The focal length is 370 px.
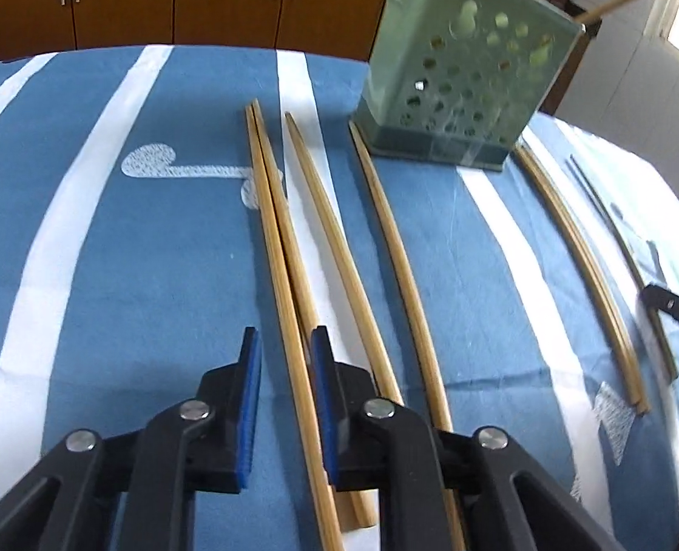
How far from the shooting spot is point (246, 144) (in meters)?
0.21

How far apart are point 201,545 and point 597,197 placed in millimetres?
428

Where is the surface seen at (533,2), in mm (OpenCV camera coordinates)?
(123, -155, 154)

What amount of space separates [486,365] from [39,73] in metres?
0.41

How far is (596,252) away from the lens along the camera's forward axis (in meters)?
0.26

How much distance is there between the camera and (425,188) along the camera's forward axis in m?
0.23

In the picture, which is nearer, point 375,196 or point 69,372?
point 69,372

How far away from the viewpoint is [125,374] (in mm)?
120

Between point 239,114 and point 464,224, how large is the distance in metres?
0.17

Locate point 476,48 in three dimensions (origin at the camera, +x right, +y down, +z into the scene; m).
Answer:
(0.087, -0.132, 0.182)

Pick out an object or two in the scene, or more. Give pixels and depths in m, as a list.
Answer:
- pale green perforated holder (464, 63): 0.192 m

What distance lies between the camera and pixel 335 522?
0.11m

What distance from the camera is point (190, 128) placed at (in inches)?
8.37

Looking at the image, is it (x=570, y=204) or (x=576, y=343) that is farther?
(x=570, y=204)

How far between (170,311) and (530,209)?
0.26m

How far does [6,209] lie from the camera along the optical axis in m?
0.14

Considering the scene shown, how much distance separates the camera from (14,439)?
88 mm

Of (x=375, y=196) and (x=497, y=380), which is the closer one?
(x=497, y=380)
